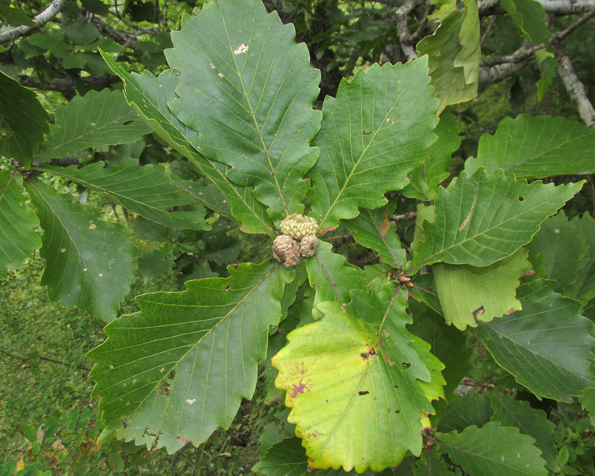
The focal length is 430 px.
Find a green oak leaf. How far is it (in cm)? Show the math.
Location: (187, 357)
Endpoints: (101, 434), (284, 268)
Span in pixels = √((284 − 101)² + (434 − 268)²) = 247 px
Real span ≈ 12.1 cm
Depth = focal length × real span ÷ span in pixels = 430 × 12.1 ÷ 247 = 21.1 cm
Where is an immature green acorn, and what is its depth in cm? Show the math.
Location: (299, 226)
Endpoints: (279, 226), (318, 226)
Span in pixels = 318 − 279 = 39 px
Real span ≈ 2.1 cm
Depth = focal length × real span ÷ span in pixels = 430 × 2.1 ÷ 39 = 23.2 cm
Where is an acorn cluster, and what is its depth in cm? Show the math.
Location: (295, 239)
Endpoints: (282, 263), (309, 217)
Span in pixels = √((309 − 282)² + (263 − 217)²) = 53 px
Real span ≈ 2.9 cm
Depth = focal length × real span ÷ span in pixels = 430 × 2.9 ÷ 53 = 23.5 cm
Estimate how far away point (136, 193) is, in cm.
32.9
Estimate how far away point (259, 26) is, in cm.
23.4
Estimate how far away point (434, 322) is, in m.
0.294
